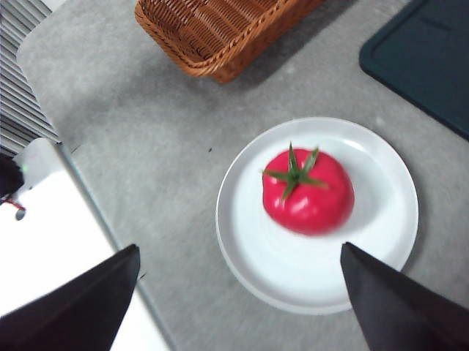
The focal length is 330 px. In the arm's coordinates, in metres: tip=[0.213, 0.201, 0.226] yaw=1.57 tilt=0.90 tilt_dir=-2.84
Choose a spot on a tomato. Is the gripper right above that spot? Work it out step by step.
Tomato: at (308, 197)
Going straight down, the gripper lands at: (318, 305)
Offset right in the picture ≈ 0.009 m (as if seen from straight overhead; perspective puts the point's pixel left of the landing spot)
Offset up in the picture ≈ 0.076 m
Picture right, in the arm's axes = (cos(yaw), sin(yaw)) = (cos(1.57), sin(1.57)) = (0.001, 1.000)
Picture up, in the arm's axes = (-sin(yaw), cos(yaw)) = (-1.000, 0.001)
Move = offset right × picture right + offset up × picture up = 0.009 × (0.001, 1.000) + 0.076 × (-1.000, 0.001) = (-0.076, 0.009) m
Goal = tip + move = (0.213, 0.201) + (-0.076, 0.009) = (0.137, 0.210) m
Distance to move = √((-0.076)² + 0.009²) = 0.077 m
Lined up (within 0.02 m)? 0.077 ≥ 0.02, so no
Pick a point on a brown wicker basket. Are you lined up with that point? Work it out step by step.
Brown wicker basket: at (212, 38)
Going straight down, the gripper lands at: (318, 305)
Offset right in the picture ≈ -0.105 m
Offset up in the picture ≈ 0.340 m
Picture right, in the arm's axes = (cos(yaw), sin(yaw)) = (cos(1.57), sin(1.57)) = (0.001, 1.000)
Picture up, in the arm's axes = (-sin(yaw), cos(yaw)) = (-1.000, 0.001)
Move = offset right × picture right + offset up × picture up = -0.105 × (0.001, 1.000) + 0.340 × (-1.000, 0.001) = (-0.340, -0.105) m
Goal = tip + move = (0.213, 0.201) + (-0.340, -0.105) = (-0.127, 0.096) m
Distance to move = √((-0.340)² + (-0.105)²) = 0.356 m
Lined up (within 0.02 m)? 0.356 ≥ 0.02, so no
